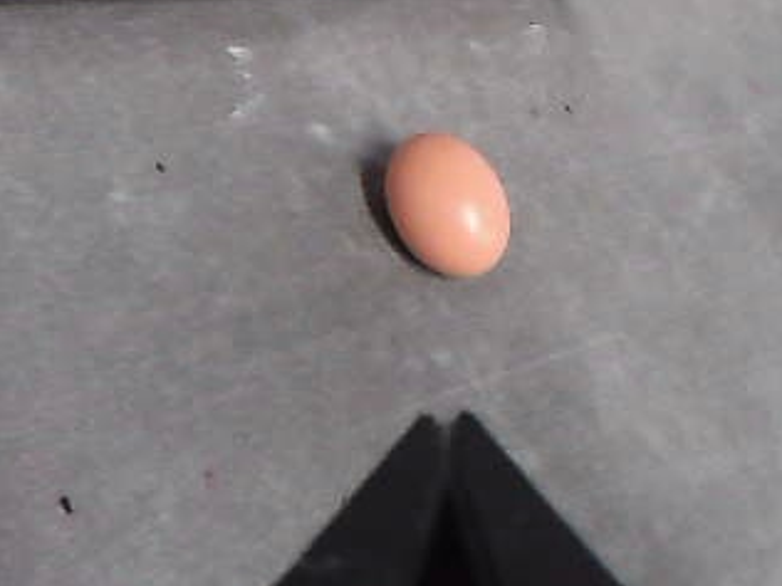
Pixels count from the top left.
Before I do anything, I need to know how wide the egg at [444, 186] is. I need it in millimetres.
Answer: 46
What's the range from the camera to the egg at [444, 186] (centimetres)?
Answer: 42
